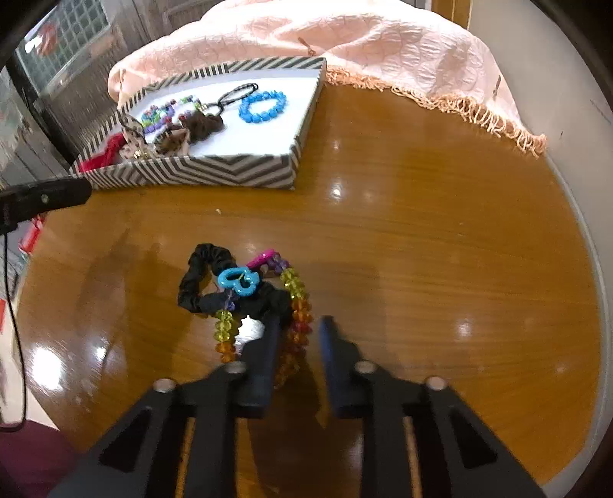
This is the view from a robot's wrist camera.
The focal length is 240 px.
does the blue clip near (238, 282) exceed 0.06m in distance from the camera yes
Between the round wooden table near (422, 230) and the black scrunchie near (209, 284), what's the distance? Use m. A rough figure will do. 0.15m
What's the camera depth reading for the round wooden table near (422, 230)? Use m. A rough figure will do. 0.15m
how far away is the surface at (181, 162) from the camera in this shot
Use m. A rough figure will do. 0.16m
How far away from the viewer does the black scrunchie near (209, 284) sit? Use m. A rough figure will do. 0.15m
